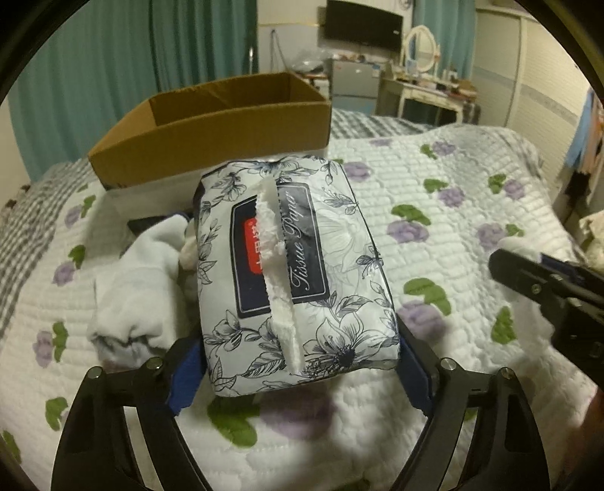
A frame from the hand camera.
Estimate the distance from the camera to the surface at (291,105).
5.9 inches
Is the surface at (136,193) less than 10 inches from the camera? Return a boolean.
true
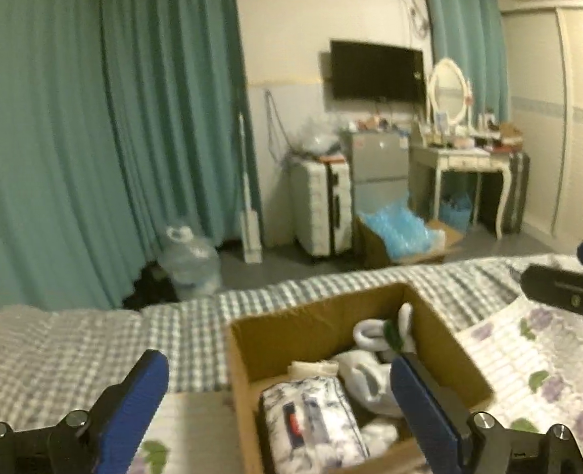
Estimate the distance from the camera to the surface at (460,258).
73.1 inches
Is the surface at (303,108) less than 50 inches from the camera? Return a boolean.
false
